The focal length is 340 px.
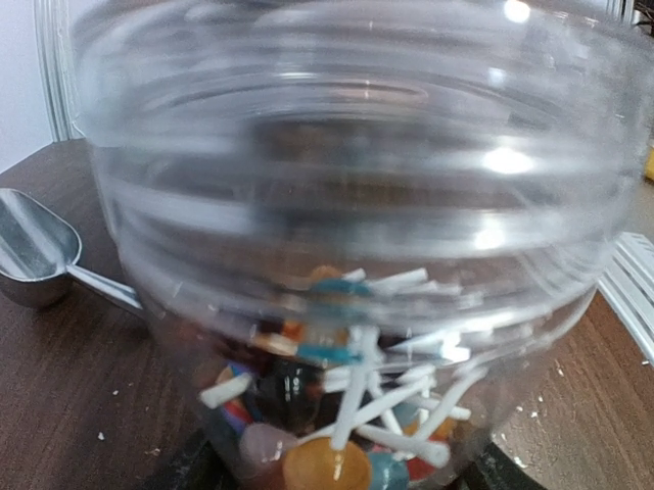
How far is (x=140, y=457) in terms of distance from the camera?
0.10 m

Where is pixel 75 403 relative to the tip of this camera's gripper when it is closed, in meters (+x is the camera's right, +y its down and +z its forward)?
(-0.113, 0.011, 0.016)

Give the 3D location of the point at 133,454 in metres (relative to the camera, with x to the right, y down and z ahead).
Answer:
(-0.075, 0.074, 0.098)

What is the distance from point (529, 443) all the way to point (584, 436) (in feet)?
0.10

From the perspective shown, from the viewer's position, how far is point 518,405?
123mm

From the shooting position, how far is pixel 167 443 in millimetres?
104

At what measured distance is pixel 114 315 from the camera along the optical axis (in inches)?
6.07

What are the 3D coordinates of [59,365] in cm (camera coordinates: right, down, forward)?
(-13.2, 5.3, 12.3)

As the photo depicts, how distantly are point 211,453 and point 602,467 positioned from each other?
148 mm

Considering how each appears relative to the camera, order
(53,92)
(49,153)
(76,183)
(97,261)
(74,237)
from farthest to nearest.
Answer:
1. (53,92)
2. (49,153)
3. (76,183)
4. (97,261)
5. (74,237)

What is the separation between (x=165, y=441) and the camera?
0.344ft

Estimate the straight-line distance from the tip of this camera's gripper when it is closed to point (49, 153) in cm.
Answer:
58.7

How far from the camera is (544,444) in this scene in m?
0.11

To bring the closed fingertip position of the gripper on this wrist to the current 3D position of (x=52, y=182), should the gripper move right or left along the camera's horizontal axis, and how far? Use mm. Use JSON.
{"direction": "left", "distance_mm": 332}

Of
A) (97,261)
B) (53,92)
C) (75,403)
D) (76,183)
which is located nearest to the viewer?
(75,403)

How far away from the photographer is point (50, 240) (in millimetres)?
160

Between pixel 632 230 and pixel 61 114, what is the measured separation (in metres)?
0.89

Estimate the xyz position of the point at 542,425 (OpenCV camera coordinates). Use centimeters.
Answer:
(8.7, 7.1, 11.4)

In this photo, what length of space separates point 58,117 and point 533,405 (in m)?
0.78

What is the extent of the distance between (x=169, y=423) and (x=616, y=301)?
0.27 metres

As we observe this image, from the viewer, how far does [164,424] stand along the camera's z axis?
111mm

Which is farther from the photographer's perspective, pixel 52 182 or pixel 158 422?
pixel 52 182

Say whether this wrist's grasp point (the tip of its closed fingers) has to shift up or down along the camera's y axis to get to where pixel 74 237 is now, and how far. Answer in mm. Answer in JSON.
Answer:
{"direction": "up", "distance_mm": 63}

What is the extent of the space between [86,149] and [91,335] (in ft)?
1.33

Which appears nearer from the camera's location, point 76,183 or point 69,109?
point 76,183

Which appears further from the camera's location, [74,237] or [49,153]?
[49,153]

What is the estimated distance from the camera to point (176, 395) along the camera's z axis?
122 mm
